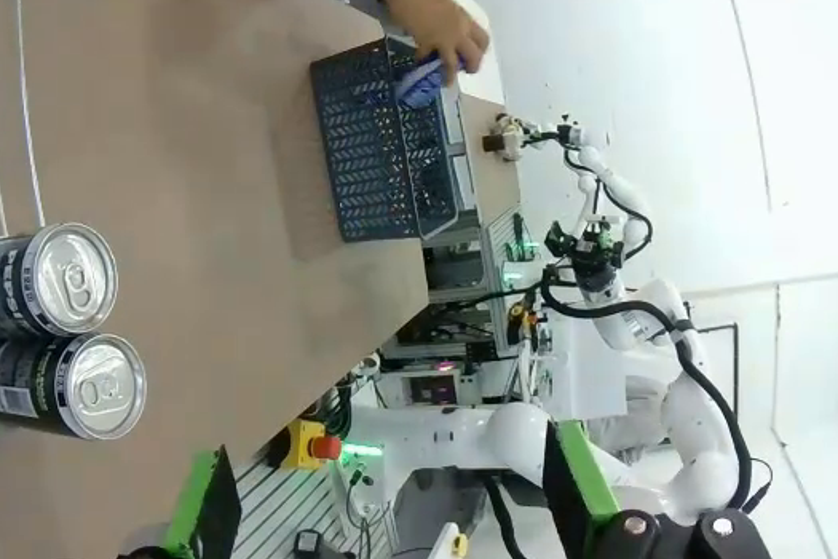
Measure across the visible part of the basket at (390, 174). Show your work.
Actual span ≈ 28.4 cm
Opposite edges: (367, 45), (403, 236)
Span in pixels = √((403 - 367)² + (236 - 45)²) = 194 px
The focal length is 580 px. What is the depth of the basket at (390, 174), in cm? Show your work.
Depth = focal length × actual span / span in pixels = 580 × 28.4 / 194 = 84.9 cm
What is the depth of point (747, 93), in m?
3.27
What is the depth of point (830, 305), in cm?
323.2
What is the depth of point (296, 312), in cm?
72.6
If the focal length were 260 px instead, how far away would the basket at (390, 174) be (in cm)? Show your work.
Depth = focal length × actual span / span in pixels = 260 × 28.4 / 194 = 38.1 cm
